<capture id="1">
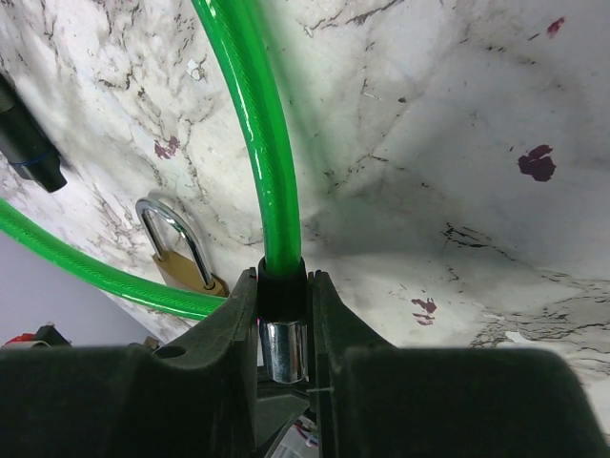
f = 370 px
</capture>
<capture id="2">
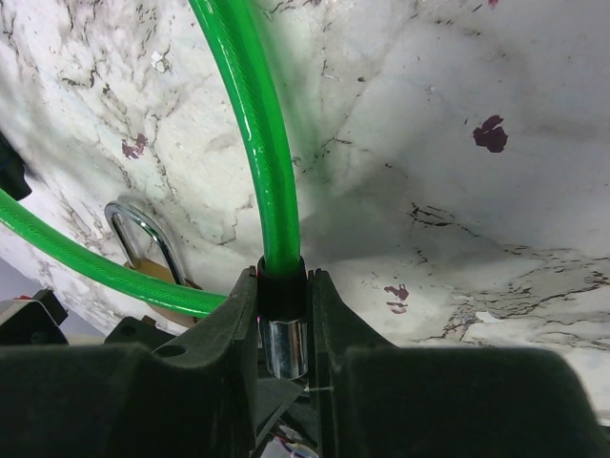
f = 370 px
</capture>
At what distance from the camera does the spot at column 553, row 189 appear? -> 93 millimetres
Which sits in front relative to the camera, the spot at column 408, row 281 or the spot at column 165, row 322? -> the spot at column 408, row 281
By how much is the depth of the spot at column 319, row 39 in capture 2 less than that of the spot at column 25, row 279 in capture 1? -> 498 millimetres
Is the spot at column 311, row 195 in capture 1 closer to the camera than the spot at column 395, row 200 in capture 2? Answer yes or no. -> no
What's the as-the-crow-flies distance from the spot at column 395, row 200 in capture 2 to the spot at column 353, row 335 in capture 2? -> 51 millimetres
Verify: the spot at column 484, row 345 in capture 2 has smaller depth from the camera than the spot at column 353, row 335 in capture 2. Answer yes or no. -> no
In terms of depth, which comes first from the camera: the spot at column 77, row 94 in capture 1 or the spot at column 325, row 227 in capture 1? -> the spot at column 325, row 227 in capture 1
